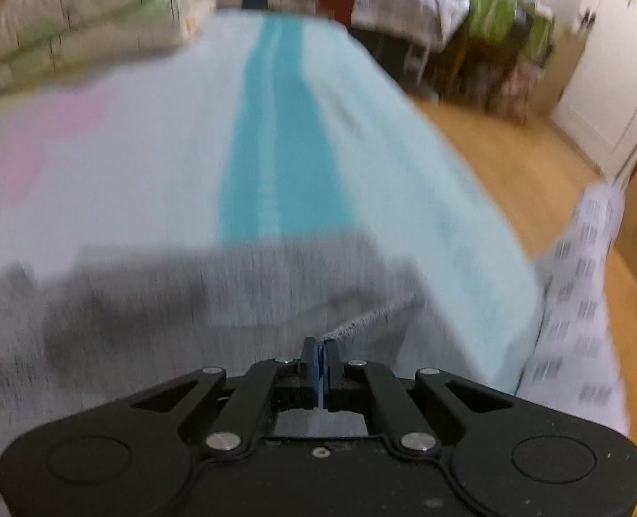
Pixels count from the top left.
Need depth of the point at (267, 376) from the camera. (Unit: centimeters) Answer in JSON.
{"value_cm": 8.6}

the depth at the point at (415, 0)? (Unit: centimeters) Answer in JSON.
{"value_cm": 104.2}

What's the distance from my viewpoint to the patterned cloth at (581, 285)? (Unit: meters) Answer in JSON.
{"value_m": 0.212}

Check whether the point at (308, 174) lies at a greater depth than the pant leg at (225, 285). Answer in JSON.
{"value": true}

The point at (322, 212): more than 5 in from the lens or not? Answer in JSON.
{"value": true}

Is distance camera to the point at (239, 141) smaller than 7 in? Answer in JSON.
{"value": false}

